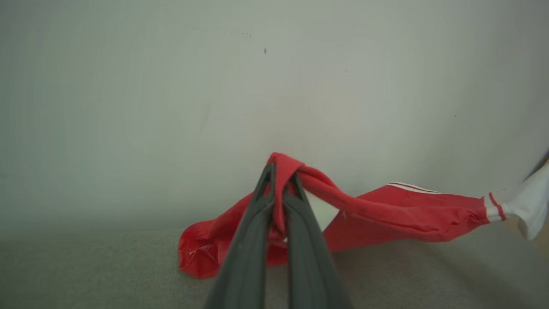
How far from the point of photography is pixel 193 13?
27.1 cm

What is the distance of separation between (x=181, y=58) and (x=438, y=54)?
550mm

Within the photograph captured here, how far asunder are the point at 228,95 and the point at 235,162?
0.420 ft

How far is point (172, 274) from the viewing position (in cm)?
21.1

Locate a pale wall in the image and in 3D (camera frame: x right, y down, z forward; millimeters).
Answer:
[171,86], at (-145, -90, 300)

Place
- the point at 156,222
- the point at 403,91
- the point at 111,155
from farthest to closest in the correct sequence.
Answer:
the point at 403,91 > the point at 156,222 > the point at 111,155

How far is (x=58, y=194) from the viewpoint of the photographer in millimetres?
305

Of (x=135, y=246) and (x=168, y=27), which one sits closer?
(x=135, y=246)

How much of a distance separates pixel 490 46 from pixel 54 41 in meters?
0.884

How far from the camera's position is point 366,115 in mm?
469

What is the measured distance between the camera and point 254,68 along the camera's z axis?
333mm

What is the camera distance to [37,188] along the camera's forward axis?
0.290m

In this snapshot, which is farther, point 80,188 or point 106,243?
point 80,188

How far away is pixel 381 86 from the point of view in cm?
44.7

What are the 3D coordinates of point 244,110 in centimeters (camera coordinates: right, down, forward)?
(-4.8, -6.4, 35.7)

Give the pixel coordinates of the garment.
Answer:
(386, 210)

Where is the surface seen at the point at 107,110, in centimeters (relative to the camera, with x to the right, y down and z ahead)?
(-22.6, -5.3, 28.3)

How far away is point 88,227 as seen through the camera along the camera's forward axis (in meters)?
0.344

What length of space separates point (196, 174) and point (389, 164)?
50.7cm
